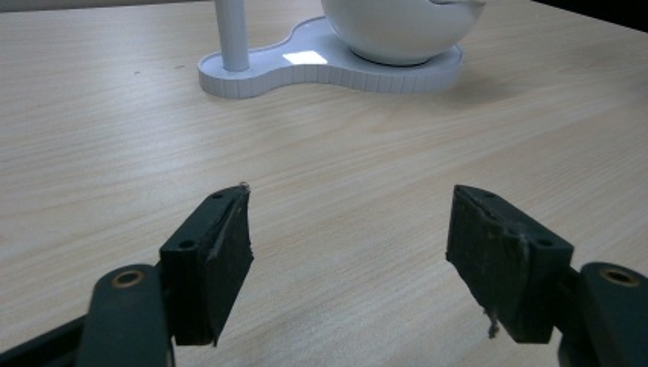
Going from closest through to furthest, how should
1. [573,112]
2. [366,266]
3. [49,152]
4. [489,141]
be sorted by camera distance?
[366,266] → [49,152] → [489,141] → [573,112]

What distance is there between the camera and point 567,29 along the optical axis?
1.614ft

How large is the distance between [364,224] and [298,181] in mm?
46

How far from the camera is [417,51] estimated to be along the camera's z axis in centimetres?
25.0

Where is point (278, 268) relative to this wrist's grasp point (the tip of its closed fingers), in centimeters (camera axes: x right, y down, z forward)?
(-2.9, 2.9, 2.8)

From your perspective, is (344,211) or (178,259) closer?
(178,259)

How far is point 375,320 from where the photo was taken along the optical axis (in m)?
0.12

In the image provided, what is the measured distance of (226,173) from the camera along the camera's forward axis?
0.616ft

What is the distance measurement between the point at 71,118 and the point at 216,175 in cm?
12.5

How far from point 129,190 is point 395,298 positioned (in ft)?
0.47

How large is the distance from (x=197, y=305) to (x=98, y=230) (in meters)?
0.11

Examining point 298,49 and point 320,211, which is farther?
point 298,49

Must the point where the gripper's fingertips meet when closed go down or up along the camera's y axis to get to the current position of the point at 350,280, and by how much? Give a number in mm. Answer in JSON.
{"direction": "down", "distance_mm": 33}

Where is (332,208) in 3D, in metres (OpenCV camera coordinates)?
(0.004, 0.013, 0.171)

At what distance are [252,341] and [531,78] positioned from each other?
35.4 cm

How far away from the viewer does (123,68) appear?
29.6cm

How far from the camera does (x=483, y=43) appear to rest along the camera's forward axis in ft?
1.36

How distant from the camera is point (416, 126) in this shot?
9.49 inches

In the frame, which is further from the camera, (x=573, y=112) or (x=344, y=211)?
(x=573, y=112)

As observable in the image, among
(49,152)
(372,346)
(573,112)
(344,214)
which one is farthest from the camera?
(573,112)

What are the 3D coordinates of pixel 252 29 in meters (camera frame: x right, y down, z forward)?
(-0.084, -0.181, 0.389)

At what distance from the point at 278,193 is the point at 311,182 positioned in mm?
19

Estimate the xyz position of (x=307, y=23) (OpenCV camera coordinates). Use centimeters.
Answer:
(-1.7, -16.9, 34.9)

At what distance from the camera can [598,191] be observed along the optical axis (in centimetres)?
19.3

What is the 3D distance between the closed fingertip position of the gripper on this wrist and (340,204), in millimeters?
60

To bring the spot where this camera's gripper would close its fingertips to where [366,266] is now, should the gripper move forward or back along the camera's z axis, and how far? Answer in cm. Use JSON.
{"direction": "forward", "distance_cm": 3.0}

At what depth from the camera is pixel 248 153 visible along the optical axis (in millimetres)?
204
